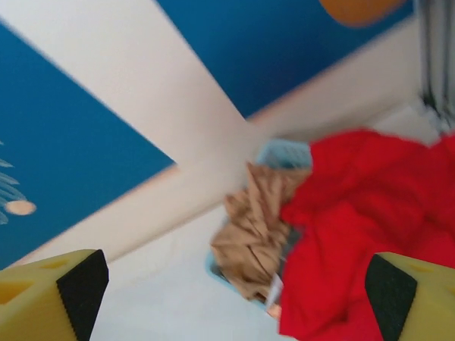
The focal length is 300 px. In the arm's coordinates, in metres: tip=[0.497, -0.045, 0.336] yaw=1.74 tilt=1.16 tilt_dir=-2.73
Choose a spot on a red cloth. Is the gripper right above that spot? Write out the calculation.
Red cloth: pixel (379, 192)
Spot straight below the gripper: (357, 332)
Error right in the picture ≈ 0.045 m
Error up in the picture ≈ 0.111 m
Picture right, in the arm's axes = (cos(yaw), sin(yaw)) = (cos(1.74), sin(1.74)) = (-0.168, 0.986)
Picture up, in the arm's axes = (-sin(yaw), cos(yaw)) = (-0.986, -0.168)
Move = error right × picture right + error up × picture up = 0.045 × (-0.168, 0.986) + 0.111 × (-0.986, -0.168) = (-0.117, 0.026) m
Target = tip + move = (0.497, -0.045) + (-0.117, 0.026) = (0.380, -0.019) m
Distance to move = √((-0.117)² + 0.026²) = 0.120 m
Lined up (within 0.02 m)? 0.120 ≥ 0.02, so no
